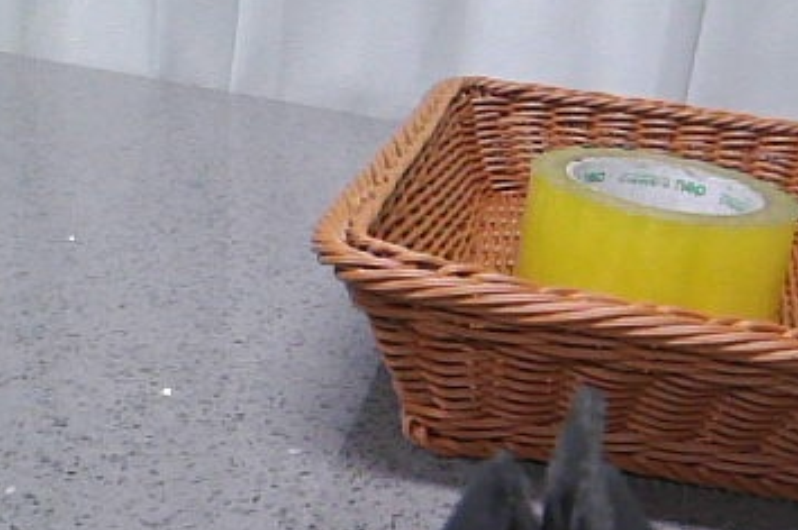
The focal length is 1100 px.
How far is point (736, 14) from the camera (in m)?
0.747
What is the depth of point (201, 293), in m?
0.433
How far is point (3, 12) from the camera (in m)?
0.776
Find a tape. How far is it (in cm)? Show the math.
Location: (648, 227)
Edges: (527, 205), (788, 252)
Apparent span = sqrt((788 - 527)^2 + (252 - 205)^2) = 265 px
Physical span: about 10.3 cm
Depth = focal length * physical span / apparent span = 1100 * 10.3 / 265 = 42.8 cm
